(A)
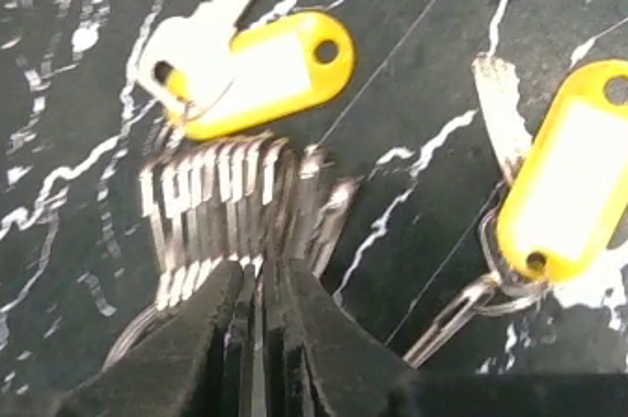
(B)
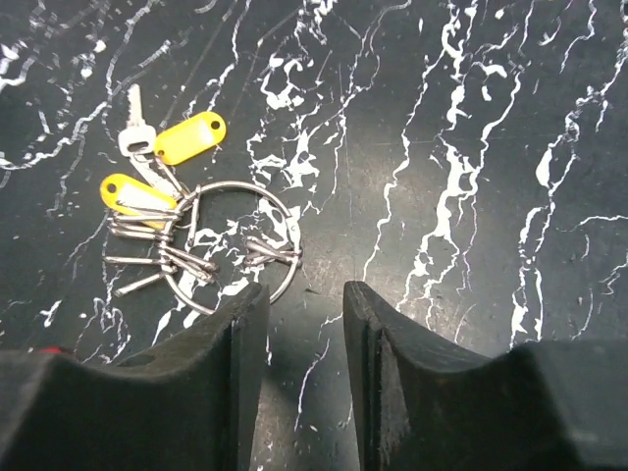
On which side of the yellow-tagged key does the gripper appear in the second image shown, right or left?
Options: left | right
right
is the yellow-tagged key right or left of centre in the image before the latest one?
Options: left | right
right
